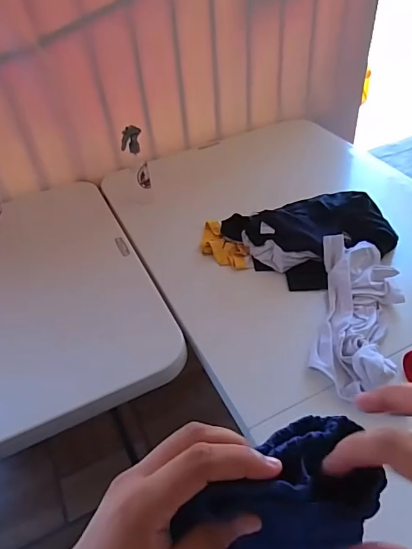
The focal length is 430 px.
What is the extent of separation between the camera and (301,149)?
1.55m

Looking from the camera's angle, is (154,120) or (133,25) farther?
(154,120)

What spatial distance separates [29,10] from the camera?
0.99 meters

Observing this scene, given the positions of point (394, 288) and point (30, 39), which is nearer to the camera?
point (394, 288)

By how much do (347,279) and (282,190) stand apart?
0.82 m

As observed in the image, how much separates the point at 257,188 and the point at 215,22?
21.87 inches

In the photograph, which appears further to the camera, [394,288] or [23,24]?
[23,24]

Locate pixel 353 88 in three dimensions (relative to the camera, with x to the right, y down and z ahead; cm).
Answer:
(51.7, -65.4, 150.5)

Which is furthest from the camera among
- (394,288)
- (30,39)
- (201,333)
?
(30,39)

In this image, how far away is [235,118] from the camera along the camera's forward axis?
1.41m

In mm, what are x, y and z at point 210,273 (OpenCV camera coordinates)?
(11, -2, 958)

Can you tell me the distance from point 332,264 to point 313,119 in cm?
82.4

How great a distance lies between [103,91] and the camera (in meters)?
1.19

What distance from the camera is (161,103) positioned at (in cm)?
128.5

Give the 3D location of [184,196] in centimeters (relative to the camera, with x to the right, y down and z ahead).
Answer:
(-5.7, -21.2, 117.2)

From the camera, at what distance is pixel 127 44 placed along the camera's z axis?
114.1 centimetres

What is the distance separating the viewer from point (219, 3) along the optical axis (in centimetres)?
116.6

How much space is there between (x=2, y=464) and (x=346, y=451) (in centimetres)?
142.6

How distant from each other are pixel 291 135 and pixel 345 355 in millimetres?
1009

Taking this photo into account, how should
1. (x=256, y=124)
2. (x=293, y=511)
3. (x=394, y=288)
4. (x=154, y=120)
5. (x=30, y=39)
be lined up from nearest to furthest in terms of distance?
(x=293, y=511), (x=394, y=288), (x=30, y=39), (x=154, y=120), (x=256, y=124)

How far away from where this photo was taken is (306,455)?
0.24 metres

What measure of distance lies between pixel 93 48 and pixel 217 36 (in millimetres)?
358

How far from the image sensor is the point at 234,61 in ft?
4.26
